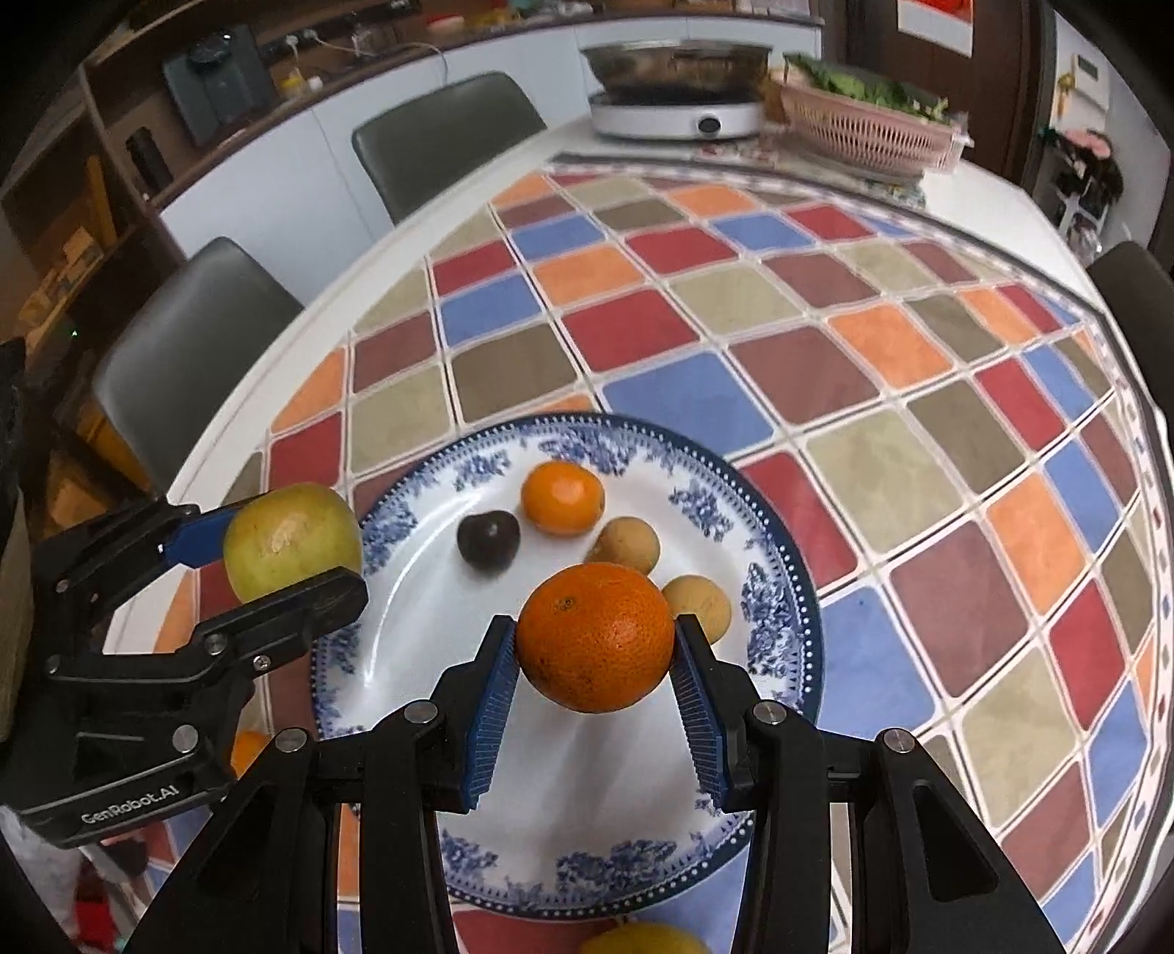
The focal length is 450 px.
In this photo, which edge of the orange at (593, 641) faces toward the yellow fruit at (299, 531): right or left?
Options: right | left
left
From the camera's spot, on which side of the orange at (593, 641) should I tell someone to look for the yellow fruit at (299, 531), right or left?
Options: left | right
left
